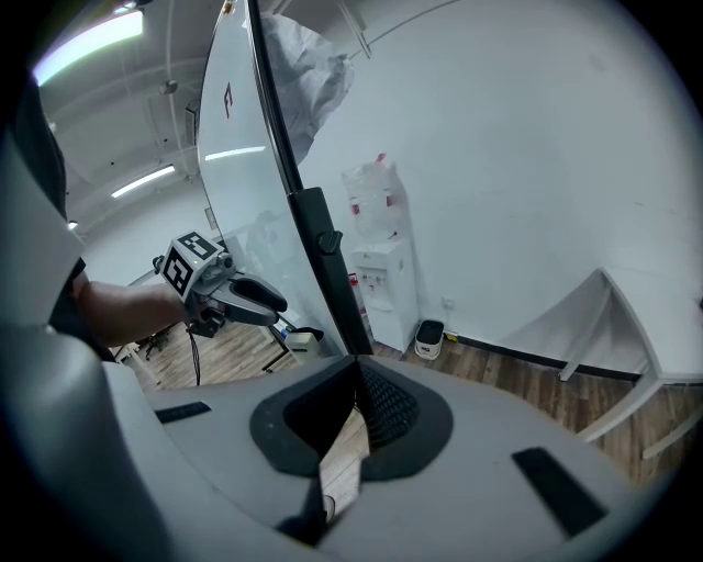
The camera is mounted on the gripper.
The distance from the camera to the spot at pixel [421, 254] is 1039 millimetres.
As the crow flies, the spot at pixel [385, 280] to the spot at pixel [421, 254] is 308 millimetres.
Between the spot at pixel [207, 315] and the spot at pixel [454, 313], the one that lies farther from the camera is the spot at pixel [454, 313].
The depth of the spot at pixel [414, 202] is 914 millimetres.
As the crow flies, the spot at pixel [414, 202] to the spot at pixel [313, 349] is 962 millimetres.
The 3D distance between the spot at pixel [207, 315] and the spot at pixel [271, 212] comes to 195 millimetres.
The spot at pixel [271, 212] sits 227 millimetres from the camera.
